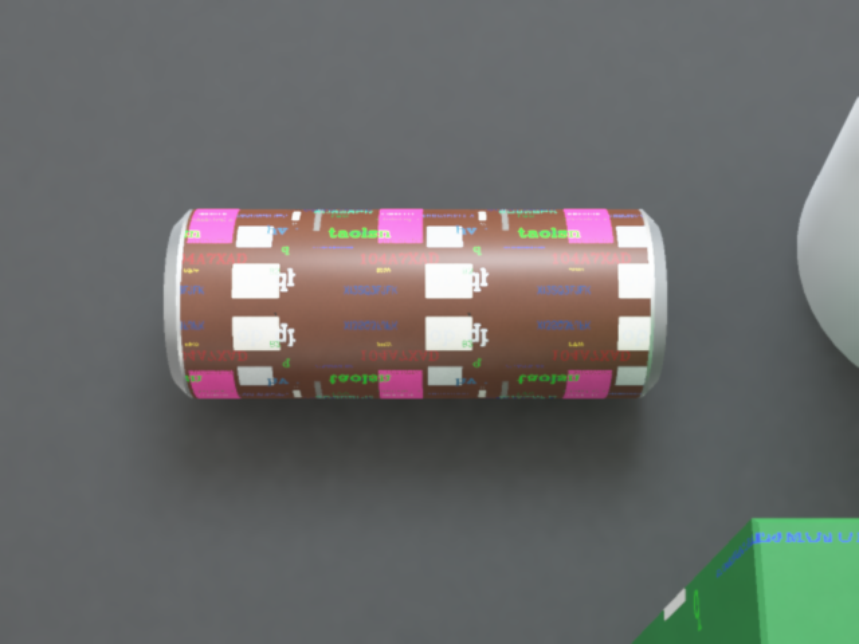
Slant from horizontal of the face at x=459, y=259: 6 degrees
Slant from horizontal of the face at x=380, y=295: 15 degrees
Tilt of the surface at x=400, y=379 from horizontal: 71 degrees
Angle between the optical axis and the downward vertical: 20 degrees
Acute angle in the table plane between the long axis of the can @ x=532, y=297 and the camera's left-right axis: 0 degrees
